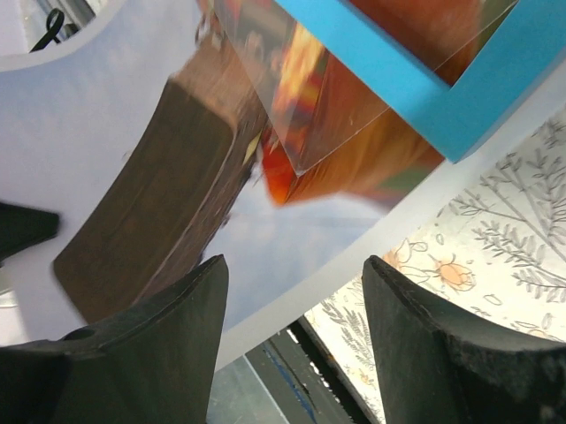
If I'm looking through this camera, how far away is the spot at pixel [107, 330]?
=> 3.1 inches
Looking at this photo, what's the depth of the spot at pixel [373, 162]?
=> 8.3 inches
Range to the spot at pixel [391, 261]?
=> 9.1 inches
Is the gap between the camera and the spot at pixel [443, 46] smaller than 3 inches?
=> no
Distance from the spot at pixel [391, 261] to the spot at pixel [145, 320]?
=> 7.0 inches
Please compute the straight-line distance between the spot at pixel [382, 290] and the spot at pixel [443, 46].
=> 4.5 inches
